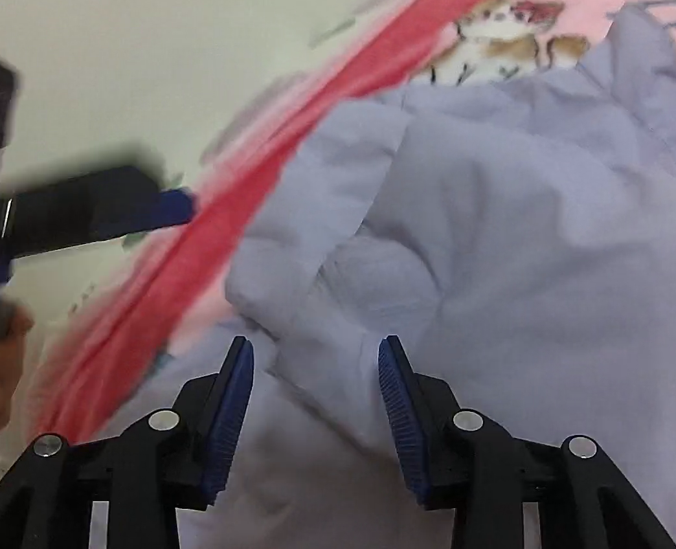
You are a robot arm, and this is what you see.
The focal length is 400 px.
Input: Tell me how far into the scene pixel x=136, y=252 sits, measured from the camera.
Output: About 38.5 cm from the camera.
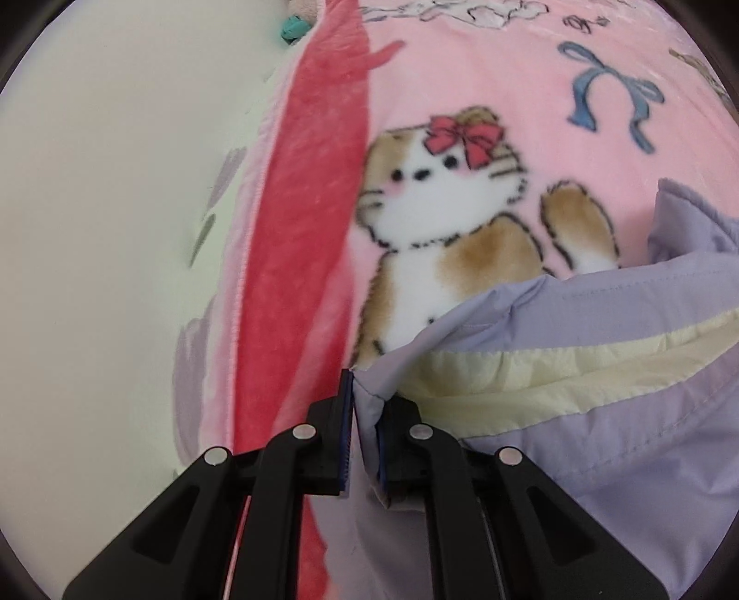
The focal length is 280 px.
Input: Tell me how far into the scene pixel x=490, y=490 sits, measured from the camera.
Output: About 6.2 cm from the camera.
